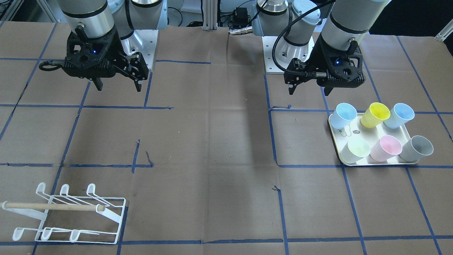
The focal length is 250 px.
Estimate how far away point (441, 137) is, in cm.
96.0
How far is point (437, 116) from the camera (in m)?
1.008
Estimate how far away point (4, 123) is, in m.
0.897
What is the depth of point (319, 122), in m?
0.966
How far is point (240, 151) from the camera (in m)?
0.889
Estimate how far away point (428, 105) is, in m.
1.039
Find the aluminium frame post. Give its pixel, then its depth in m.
(210, 6), 1.087 m
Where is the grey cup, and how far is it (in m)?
(419, 147), 0.879 m
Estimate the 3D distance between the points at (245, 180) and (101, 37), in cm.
59.0
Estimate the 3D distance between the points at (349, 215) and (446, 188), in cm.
37.7
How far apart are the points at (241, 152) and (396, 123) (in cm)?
59.3
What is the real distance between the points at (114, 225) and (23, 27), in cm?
105.9
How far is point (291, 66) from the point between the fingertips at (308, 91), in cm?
10.8
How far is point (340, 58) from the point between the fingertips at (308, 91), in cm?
16.8
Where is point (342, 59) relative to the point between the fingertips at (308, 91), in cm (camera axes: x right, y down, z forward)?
0.9, -3.4, -16.8
